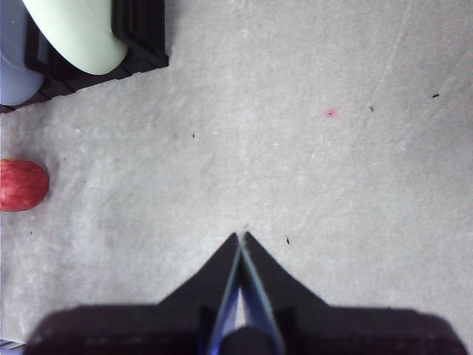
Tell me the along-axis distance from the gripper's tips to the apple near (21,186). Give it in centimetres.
Roughly 29.1 centimetres ahead of the tips.
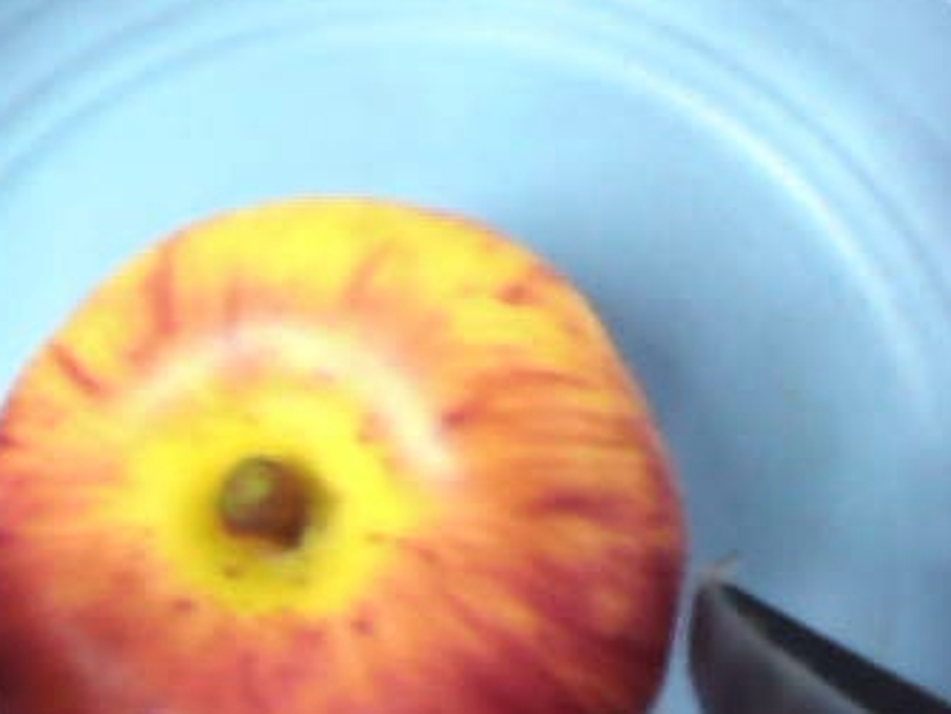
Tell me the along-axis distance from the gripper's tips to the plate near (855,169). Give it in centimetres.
Roughly 5.8 centimetres ahead of the tips.
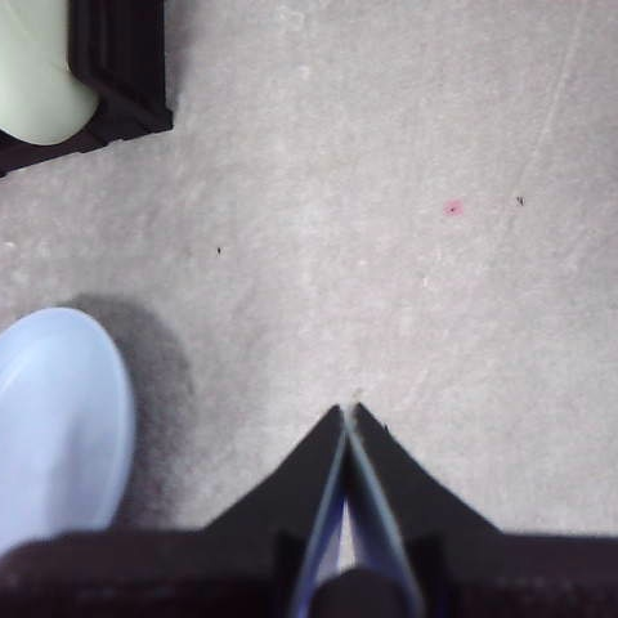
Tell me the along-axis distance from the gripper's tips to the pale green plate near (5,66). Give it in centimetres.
Roughly 21.7 centimetres ahead of the tips.
